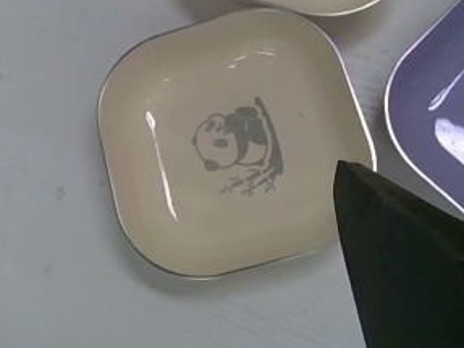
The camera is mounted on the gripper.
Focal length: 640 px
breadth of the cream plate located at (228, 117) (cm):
14.7
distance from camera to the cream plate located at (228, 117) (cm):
39.0
